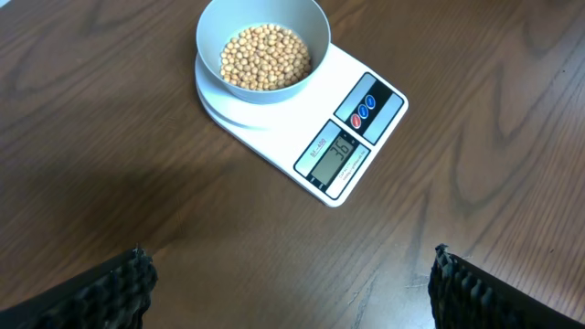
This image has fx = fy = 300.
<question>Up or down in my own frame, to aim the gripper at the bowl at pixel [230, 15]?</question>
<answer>Up.</answer>
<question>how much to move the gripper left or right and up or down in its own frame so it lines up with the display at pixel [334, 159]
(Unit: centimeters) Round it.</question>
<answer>4 cm to the right, then 6 cm down.</answer>
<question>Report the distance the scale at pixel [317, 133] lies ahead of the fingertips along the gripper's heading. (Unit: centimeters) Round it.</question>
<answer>Approx. 22 cm.</answer>
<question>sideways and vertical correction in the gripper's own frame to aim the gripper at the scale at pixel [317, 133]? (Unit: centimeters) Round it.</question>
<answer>2 cm to the right, then 3 cm down.</answer>
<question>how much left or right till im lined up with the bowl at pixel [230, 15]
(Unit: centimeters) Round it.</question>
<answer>6 cm to the left.</answer>
